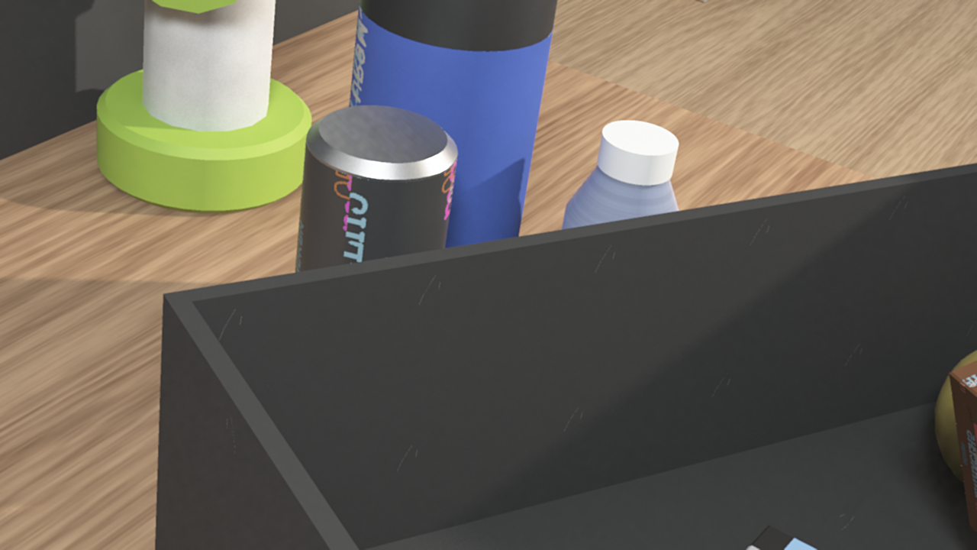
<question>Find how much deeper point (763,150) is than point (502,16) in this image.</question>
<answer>Approximately 32.4 cm.</answer>
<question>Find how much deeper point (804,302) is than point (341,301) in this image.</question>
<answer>Approximately 11.5 cm.</answer>
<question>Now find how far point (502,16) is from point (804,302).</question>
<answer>16.1 cm or so.</answer>
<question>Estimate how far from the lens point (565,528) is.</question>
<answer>Approximately 57.8 cm.</answer>
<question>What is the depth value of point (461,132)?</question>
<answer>About 59.2 cm from the camera.</answer>
